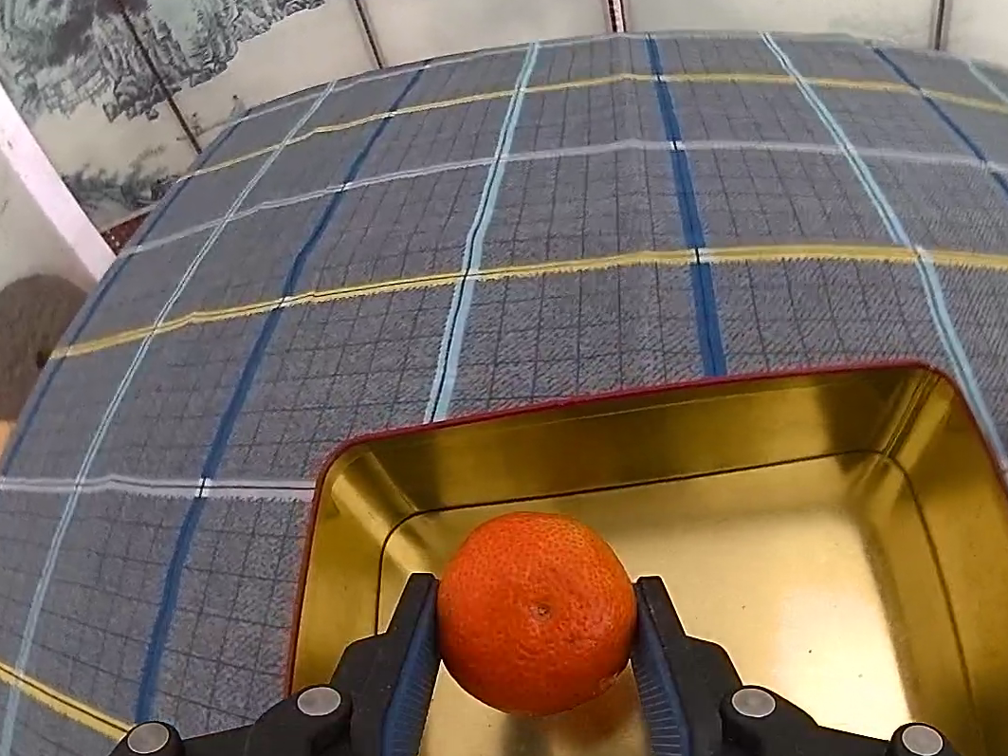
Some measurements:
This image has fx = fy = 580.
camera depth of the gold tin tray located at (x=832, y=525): 6.3 in
